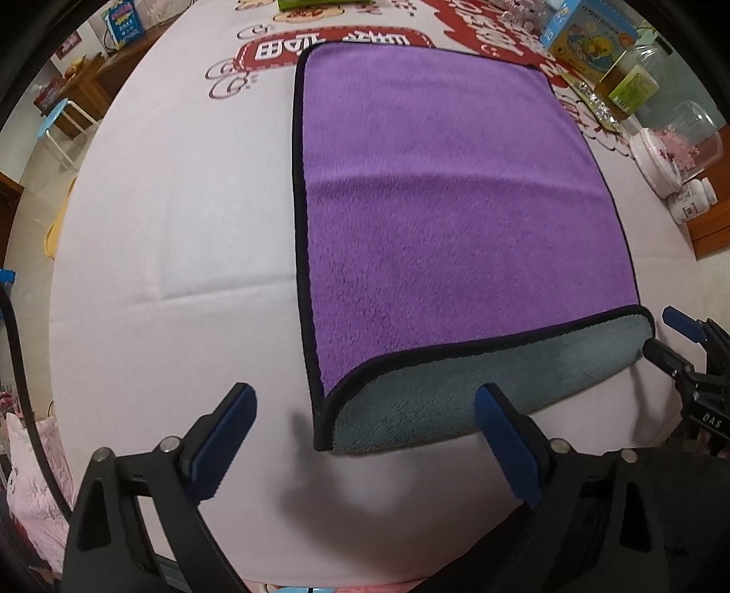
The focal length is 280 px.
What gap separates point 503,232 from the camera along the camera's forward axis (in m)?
0.164

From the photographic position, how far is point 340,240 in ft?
0.507

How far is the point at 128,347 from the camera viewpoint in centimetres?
13.9

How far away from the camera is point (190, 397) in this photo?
0.140 m

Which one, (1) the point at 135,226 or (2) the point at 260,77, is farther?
(2) the point at 260,77

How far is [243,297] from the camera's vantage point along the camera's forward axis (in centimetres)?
15.0

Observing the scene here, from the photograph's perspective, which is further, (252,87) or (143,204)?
(252,87)

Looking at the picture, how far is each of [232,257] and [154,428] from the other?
0.125 m

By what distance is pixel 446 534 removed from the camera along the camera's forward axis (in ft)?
0.451

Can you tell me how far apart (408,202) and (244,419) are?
146 mm

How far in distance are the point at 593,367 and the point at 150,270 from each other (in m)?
0.314

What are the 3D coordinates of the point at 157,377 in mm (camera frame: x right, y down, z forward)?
(-131, 43, 139)

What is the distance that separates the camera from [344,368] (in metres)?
0.145

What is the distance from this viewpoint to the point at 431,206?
0.162 metres

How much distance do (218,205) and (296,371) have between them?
0.383 feet

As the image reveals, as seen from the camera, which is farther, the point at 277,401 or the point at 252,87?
the point at 252,87

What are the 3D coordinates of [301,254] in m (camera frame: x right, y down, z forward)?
(-0.035, -0.031, 0.153)

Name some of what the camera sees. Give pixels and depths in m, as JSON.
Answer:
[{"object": "purple towel", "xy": [446, 210], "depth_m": 0.162}]
